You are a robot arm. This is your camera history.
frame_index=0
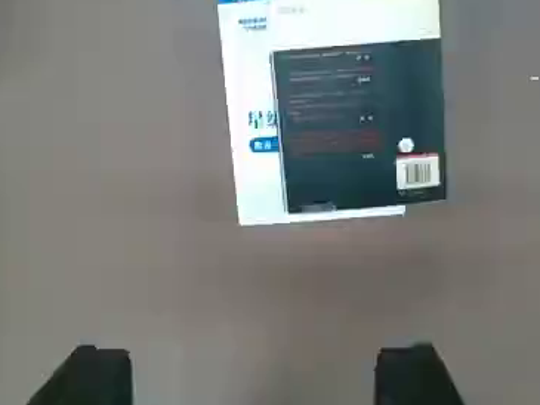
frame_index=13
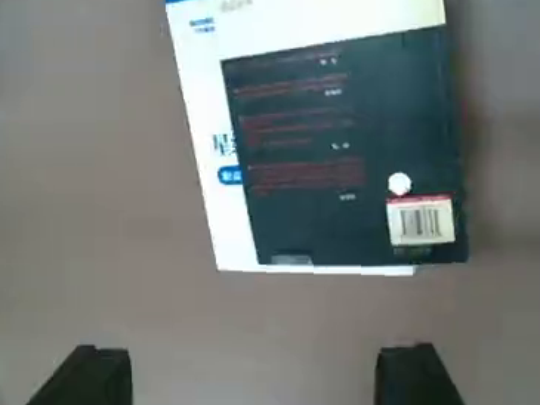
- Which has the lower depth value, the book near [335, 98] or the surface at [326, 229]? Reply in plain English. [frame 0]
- That's the book near [335, 98].
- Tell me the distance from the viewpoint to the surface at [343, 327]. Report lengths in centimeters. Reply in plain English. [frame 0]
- It's about 65.9 centimetres away.
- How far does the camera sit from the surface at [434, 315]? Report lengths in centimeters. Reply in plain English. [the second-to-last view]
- Depth: 64.9 centimetres.
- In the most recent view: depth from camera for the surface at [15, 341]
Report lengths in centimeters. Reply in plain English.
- Estimated at 73.4 centimetres.
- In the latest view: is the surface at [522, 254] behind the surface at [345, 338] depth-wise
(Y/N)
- N
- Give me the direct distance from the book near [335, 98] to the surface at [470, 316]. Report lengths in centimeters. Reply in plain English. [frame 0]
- 30.1 centimetres
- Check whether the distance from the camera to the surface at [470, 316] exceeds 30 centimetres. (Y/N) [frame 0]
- Y
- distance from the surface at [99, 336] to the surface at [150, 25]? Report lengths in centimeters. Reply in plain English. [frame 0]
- Close to 35.9 centimetres.
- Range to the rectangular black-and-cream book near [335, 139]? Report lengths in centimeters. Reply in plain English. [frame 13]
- I'd estimate 39.4 centimetres.
